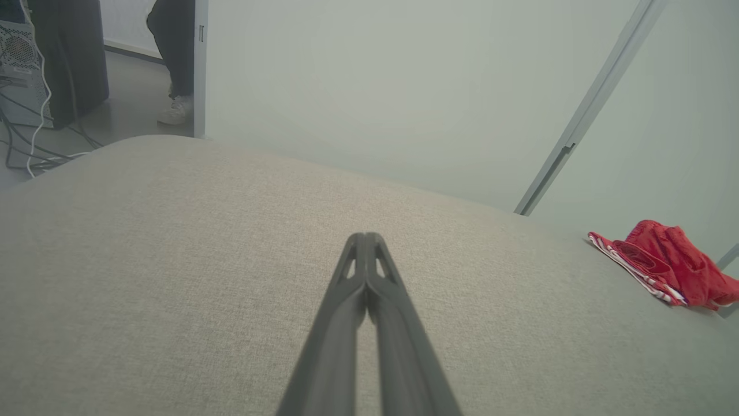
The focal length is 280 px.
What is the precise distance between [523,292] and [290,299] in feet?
0.856

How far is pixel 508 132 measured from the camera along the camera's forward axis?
784 millimetres

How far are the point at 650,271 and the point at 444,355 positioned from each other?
1.528 feet

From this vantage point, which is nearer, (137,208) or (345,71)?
(137,208)

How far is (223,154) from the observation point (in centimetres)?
42.6

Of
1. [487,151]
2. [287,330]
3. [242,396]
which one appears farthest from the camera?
[487,151]

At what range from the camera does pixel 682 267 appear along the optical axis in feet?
1.452

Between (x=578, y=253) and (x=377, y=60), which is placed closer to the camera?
(x=578, y=253)

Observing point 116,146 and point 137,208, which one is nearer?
point 137,208

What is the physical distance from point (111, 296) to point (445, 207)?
0.428 meters

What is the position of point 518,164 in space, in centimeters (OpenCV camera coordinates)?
(44.2, -17.0, 83.9)

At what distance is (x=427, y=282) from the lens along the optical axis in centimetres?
29.6

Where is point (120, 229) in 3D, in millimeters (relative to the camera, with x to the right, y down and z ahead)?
(-222, 7, 246)

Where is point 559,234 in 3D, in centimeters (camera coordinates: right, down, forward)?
(36.3, 2.4, 53.5)

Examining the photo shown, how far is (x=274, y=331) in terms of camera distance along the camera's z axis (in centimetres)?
21.0

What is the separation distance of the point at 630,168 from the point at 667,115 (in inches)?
6.76

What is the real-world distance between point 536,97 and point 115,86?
2246mm

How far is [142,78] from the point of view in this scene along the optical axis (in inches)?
74.03

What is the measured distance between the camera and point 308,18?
62.2 cm

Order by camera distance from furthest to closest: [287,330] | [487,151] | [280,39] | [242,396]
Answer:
[487,151]
[280,39]
[287,330]
[242,396]

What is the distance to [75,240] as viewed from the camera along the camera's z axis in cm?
22.4

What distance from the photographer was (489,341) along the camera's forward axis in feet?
0.844

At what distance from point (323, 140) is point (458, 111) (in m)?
0.369
